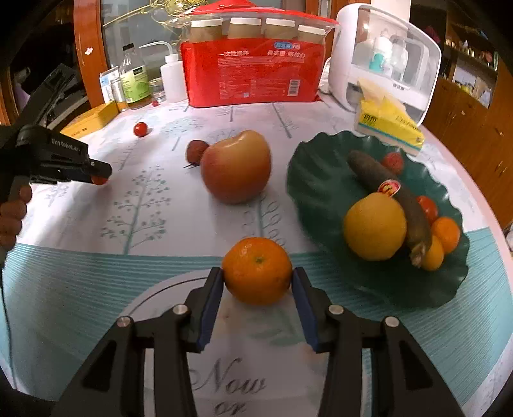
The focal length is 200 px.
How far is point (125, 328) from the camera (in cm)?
5.6
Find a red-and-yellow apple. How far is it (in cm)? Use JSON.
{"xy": [236, 165], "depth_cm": 14.8}
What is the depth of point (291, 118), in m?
0.313
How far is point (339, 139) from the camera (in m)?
0.233
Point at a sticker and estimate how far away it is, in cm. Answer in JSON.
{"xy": [389, 187], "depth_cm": 15.6}
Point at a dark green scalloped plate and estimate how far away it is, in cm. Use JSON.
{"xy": [323, 187], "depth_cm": 19.5}
